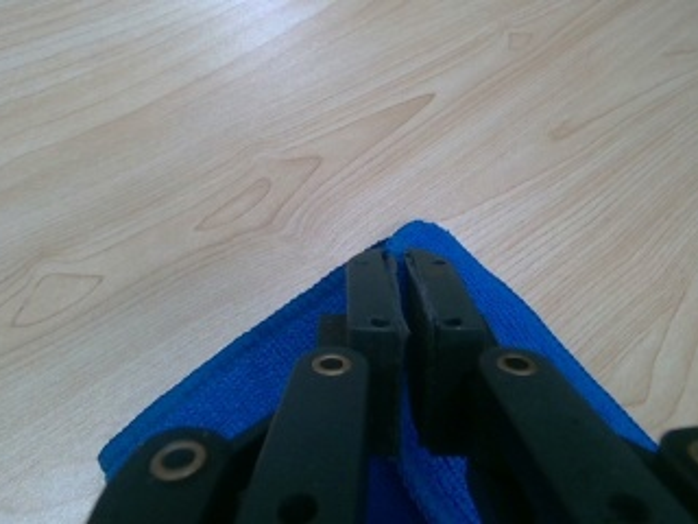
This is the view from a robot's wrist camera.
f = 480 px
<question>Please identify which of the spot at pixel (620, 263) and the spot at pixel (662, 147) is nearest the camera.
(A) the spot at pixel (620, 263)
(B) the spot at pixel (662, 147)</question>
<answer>A</answer>
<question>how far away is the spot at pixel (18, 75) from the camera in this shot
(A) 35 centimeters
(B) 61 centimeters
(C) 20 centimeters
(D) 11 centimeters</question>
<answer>C</answer>
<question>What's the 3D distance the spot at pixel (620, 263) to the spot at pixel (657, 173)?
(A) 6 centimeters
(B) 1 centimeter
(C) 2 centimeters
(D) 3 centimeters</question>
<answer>A</answer>
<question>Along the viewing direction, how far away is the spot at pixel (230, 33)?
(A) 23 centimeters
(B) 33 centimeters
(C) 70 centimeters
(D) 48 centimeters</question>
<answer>A</answer>
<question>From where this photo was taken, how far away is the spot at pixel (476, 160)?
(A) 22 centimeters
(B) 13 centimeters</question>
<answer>A</answer>
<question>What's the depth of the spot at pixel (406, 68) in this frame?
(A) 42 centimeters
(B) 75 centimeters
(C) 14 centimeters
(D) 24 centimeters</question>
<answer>D</answer>
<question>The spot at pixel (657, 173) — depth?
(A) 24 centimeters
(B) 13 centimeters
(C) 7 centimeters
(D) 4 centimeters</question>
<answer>A</answer>
